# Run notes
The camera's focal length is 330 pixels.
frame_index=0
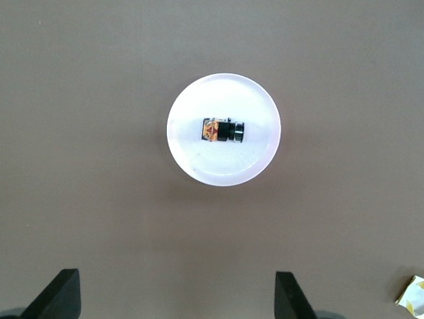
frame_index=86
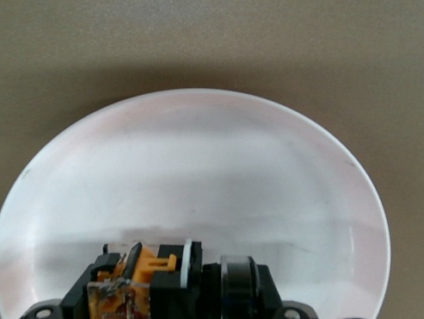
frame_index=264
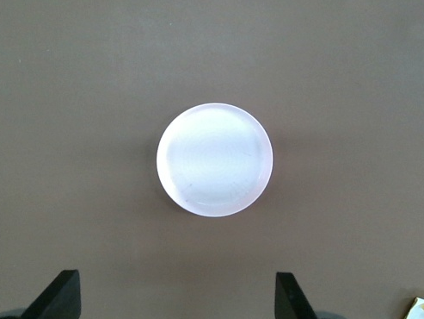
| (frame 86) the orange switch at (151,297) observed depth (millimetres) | 123 |
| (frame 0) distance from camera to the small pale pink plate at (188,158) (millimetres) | 563 |
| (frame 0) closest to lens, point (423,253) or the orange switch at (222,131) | orange switch at (222,131) |
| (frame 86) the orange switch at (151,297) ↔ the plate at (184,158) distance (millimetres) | 56 |
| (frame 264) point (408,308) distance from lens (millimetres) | 620 |
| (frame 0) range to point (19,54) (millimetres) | 517 |
